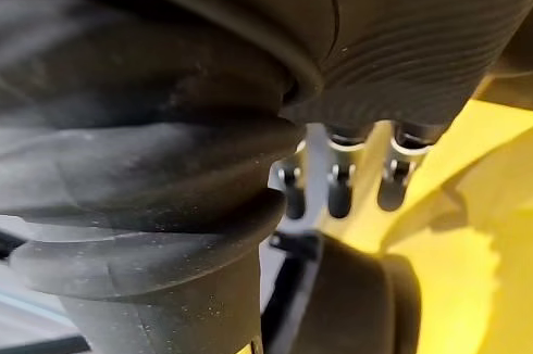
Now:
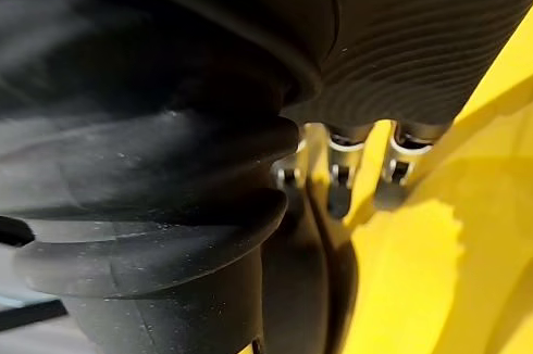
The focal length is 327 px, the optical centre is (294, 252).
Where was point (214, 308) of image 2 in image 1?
on the gripper
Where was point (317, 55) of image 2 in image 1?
on the gripper
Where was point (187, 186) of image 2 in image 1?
on the gripper
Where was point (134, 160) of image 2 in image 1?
on the gripper
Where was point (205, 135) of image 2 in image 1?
on the gripper
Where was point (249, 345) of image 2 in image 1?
on the gripper
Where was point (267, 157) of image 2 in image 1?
on the gripper
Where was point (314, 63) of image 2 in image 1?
on the gripper
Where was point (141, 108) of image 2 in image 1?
on the gripper
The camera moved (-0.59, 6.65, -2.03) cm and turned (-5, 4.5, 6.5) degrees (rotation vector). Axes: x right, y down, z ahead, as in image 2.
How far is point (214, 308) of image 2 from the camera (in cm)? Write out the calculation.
Match in image 1: it moves with the camera, so can't triangulate
Depth by eye ≈ 6.8 cm
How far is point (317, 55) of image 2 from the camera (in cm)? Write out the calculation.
Match in image 1: it moves with the camera, so can't triangulate
Depth by eye ≈ 6.4 cm
